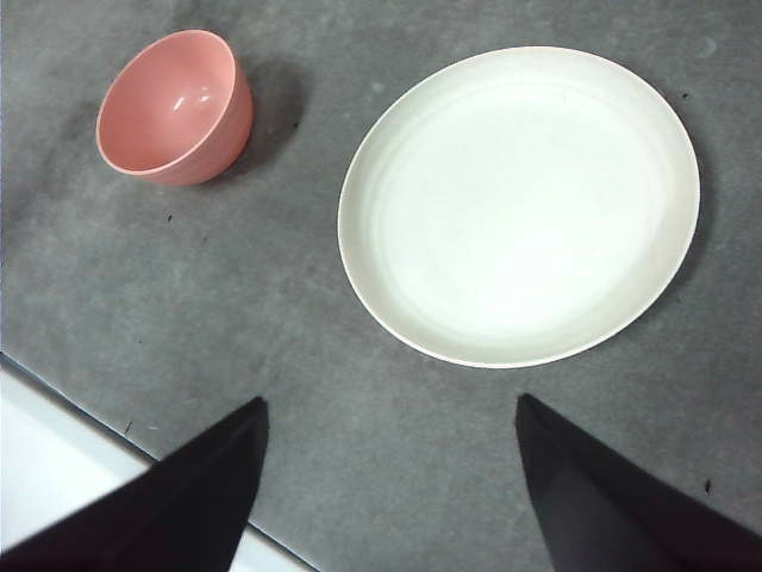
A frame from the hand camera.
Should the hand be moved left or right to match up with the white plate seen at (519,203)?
right

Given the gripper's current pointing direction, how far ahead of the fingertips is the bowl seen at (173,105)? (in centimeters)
34.3

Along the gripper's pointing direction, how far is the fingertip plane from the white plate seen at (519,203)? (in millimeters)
215

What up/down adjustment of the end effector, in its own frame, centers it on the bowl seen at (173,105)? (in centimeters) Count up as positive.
5.0

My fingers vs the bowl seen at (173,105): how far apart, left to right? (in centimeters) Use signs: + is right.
-17.1

